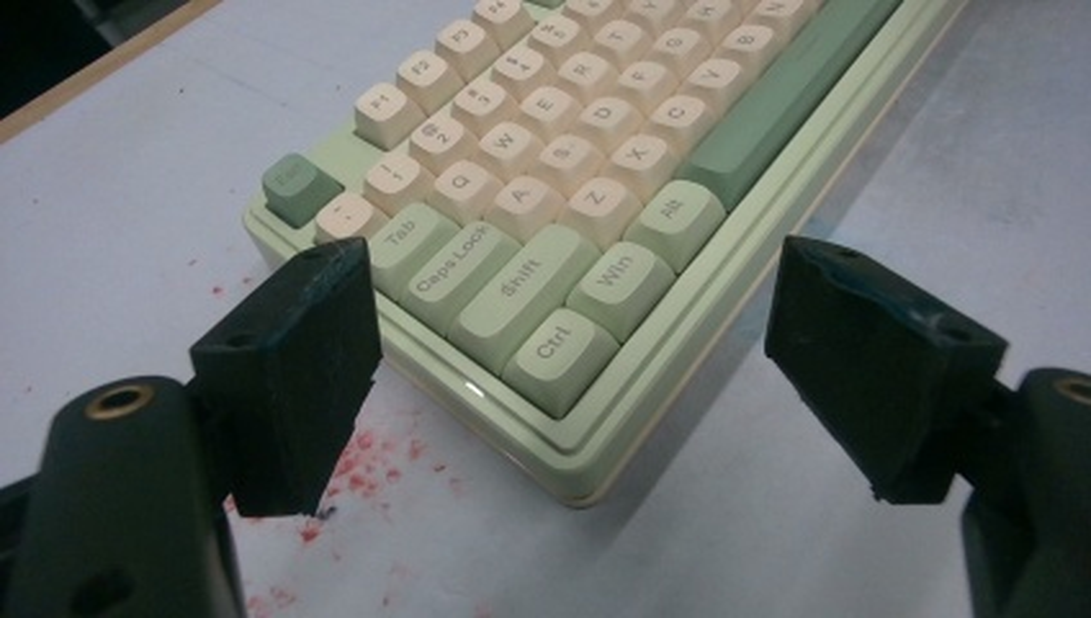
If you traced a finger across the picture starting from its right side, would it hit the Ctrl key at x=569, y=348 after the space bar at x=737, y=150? yes
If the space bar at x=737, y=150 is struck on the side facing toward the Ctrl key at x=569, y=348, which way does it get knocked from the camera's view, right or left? right
